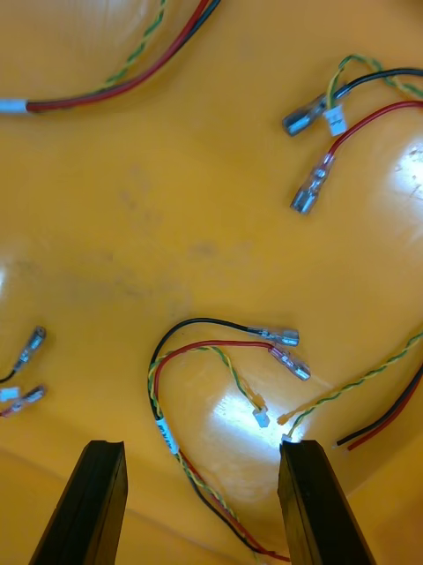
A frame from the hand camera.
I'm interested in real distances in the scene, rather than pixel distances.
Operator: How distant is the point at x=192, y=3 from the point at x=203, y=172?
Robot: Approximately 5.1cm
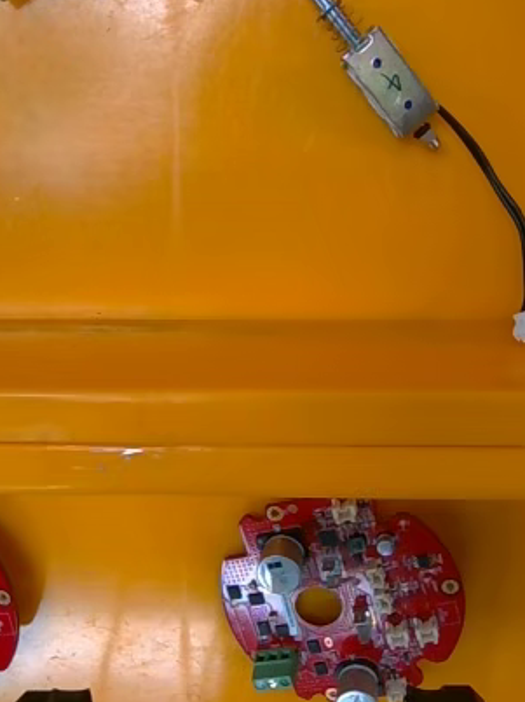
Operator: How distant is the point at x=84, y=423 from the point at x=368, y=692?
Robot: Approximately 15.4cm
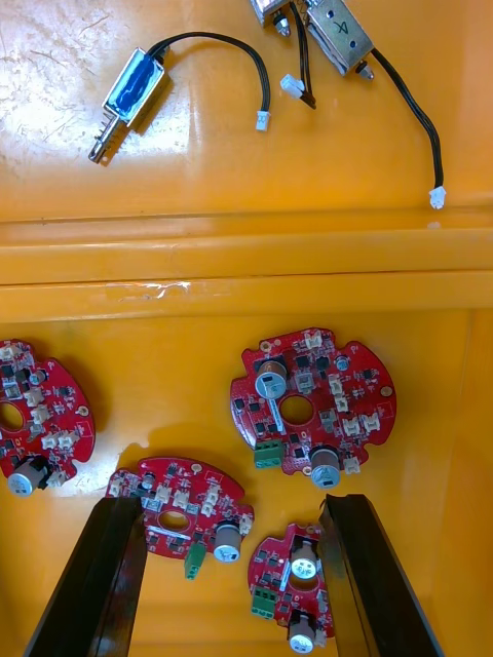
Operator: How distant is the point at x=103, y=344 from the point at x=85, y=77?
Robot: Approximately 13.4cm
